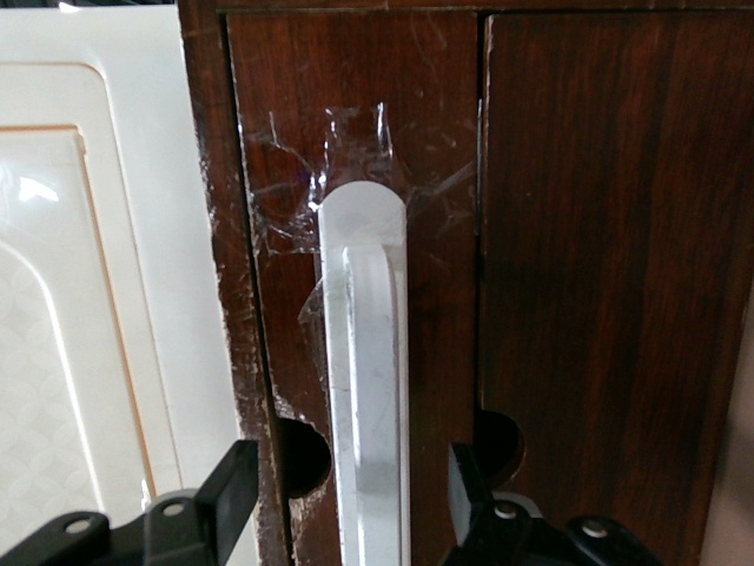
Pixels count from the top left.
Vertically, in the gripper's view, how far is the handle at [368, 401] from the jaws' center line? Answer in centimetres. 2.1 cm up
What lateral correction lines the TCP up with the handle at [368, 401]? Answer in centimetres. 0.8 cm right
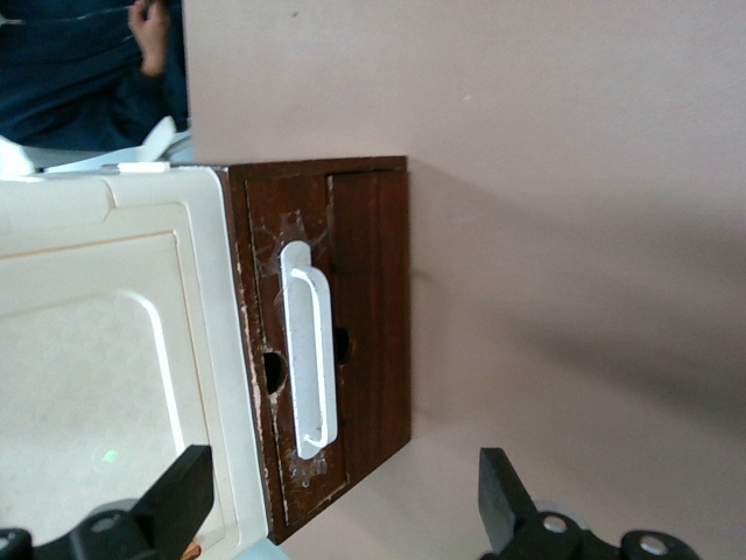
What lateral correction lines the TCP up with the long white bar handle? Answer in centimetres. 4.5 cm left
